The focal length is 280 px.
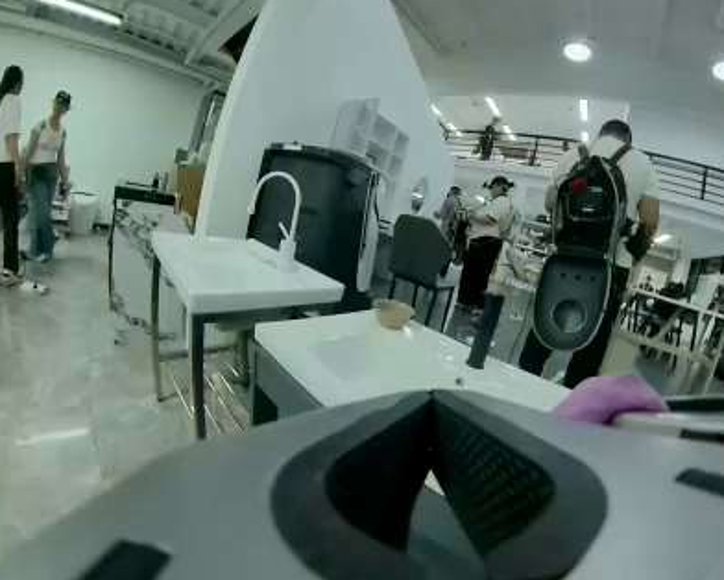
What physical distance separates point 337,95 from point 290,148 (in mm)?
1415

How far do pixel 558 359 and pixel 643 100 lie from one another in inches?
209.54

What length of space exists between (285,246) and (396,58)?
2925mm

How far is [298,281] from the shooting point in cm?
86.2

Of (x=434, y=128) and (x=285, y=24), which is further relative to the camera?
(x=434, y=128)

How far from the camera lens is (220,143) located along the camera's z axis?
1264mm

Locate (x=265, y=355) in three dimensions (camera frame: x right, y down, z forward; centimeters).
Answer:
(-18.6, 12.6, 53.9)

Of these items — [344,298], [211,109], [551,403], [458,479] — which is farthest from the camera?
[211,109]

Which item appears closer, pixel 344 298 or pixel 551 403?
pixel 551 403

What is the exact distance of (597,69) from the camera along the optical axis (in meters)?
2.99

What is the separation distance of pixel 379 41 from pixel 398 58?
0.36 meters

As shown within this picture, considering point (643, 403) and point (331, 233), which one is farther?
point (331, 233)

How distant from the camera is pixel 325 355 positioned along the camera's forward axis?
0.54 metres

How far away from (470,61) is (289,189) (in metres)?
6.00

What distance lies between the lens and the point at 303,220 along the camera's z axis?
4.405ft

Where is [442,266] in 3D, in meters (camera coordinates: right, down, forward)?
(0.445, -0.126, 1.504)

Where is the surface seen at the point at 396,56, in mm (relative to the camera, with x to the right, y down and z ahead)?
(262, -2600, 2479)

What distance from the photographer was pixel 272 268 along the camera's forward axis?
3.107 ft

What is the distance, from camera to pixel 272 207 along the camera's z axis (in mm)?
1404

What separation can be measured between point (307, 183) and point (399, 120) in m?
2.23

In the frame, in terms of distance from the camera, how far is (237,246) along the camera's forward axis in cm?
115.4

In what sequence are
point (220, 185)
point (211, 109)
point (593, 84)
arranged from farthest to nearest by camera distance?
point (593, 84) → point (211, 109) → point (220, 185)

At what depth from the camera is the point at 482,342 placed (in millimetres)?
538
